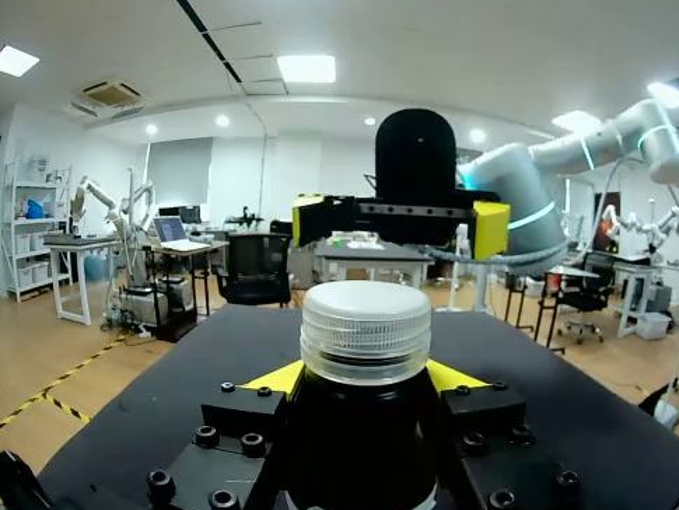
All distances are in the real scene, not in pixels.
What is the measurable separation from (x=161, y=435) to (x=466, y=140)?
179.09 inches

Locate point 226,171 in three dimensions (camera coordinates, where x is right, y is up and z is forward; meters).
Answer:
(-1.680, 1.210, 4.030)

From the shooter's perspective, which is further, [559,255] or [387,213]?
[559,255]

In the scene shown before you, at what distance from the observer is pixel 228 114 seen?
3.177m

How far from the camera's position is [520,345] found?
1.607ft

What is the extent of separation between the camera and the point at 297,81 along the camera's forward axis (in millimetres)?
2642

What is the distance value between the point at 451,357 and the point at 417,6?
2054mm

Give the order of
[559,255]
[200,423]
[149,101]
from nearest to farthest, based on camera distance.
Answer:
[200,423] < [559,255] < [149,101]

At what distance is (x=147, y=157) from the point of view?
4025 mm

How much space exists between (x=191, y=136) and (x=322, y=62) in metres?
2.723

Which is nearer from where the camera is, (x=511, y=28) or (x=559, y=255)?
(x=559, y=255)

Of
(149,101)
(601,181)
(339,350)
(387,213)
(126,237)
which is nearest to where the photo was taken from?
(339,350)

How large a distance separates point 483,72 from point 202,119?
330.1cm

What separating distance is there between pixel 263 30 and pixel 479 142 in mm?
3389

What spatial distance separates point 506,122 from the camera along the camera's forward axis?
310.2cm

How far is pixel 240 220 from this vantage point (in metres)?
3.577

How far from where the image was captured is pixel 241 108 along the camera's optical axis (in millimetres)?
3015

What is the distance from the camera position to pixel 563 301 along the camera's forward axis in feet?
8.398

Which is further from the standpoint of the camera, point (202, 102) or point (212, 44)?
point (202, 102)

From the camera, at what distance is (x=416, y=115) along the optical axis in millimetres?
222

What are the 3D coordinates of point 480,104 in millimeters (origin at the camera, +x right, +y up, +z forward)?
(1613, 1740, 2829)

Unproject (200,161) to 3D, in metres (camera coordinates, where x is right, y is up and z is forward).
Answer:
(-2.131, 1.398, 4.027)

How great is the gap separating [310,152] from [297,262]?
1.554m
